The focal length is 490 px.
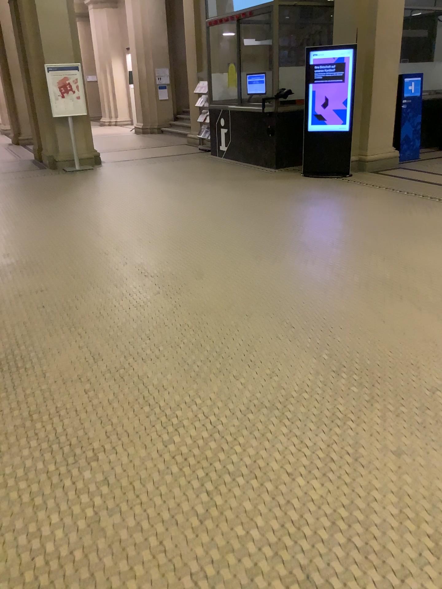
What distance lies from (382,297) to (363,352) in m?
0.80

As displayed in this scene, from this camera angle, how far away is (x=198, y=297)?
3525 millimetres

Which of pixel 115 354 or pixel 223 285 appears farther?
pixel 223 285

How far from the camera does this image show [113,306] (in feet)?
11.3

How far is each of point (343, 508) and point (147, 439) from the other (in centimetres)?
86

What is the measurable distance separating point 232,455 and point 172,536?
44cm

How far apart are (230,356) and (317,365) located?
49cm

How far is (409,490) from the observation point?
1.82 metres

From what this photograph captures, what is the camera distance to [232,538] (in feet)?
5.43

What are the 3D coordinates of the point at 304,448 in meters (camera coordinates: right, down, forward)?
(0.35, 0.67, 2.04)

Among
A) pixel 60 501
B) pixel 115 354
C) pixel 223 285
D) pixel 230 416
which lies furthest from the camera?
pixel 223 285

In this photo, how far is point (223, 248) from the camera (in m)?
4.49

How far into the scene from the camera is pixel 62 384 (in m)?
2.57

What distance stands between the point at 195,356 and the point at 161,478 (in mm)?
937

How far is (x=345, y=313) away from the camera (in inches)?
125

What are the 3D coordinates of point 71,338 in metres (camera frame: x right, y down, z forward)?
(-0.93, 0.31, 3.05)

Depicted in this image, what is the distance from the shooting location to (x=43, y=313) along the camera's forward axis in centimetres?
340

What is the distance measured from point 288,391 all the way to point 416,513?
2.73ft

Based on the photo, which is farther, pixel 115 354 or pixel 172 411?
pixel 115 354

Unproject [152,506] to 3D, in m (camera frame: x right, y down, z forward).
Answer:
(-0.25, 0.80, 1.80)

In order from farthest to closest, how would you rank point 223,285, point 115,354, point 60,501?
point 223,285, point 115,354, point 60,501

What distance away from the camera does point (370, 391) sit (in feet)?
7.84
